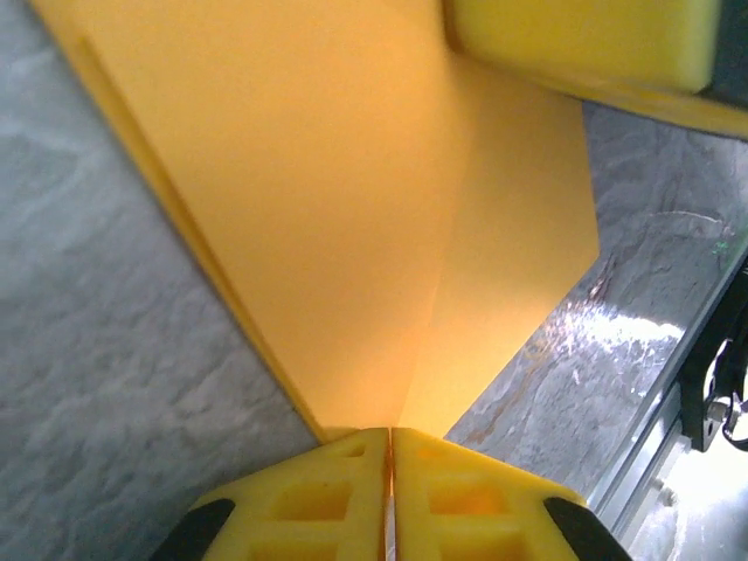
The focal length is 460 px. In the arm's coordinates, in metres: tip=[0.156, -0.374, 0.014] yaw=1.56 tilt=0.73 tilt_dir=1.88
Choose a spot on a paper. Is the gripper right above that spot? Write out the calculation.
Paper: pixel (351, 210)
Going straight down, the gripper lands at: (381, 450)
Gap right in the image: about -0.008 m
Gap up in the image: about 0.050 m
Image right, in the arm's axes = (cos(yaw), sin(yaw)) = (cos(1.56), sin(1.56)) = (0.011, 1.000)
Image up, in the arm's axes = (-sin(yaw), cos(yaw)) = (-1.000, 0.011)
Move = gap right * image right + gap up * image up = -0.008 * (0.011, 1.000) + 0.050 * (-1.000, 0.011) = (-0.050, -0.007) m
Target = tip + move = (0.156, -0.374) + (-0.050, -0.007) = (0.106, -0.381) m
Distance to move = sqrt((-0.050)^2 + (-0.007)^2) = 0.050 m
Lined up (within 0.02 m)? 0.050 >= 0.02, so no
